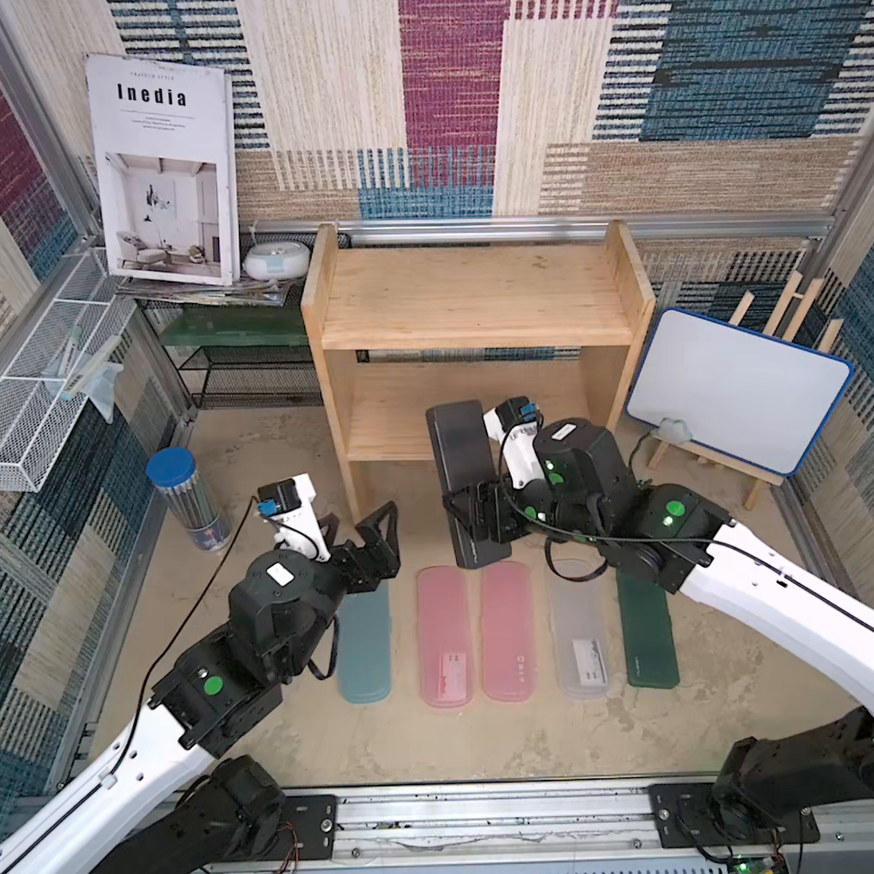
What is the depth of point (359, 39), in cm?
76.0
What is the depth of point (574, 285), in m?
0.77
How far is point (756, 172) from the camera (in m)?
0.91
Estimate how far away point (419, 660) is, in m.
0.88
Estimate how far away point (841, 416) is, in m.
0.99
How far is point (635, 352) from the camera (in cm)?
71.6
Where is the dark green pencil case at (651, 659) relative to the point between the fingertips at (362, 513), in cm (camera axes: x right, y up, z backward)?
40.0, -23.1, -16.4
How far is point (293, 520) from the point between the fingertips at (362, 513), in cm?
12.0
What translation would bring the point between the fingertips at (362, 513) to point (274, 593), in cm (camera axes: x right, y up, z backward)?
-4.3, -4.5, 21.0
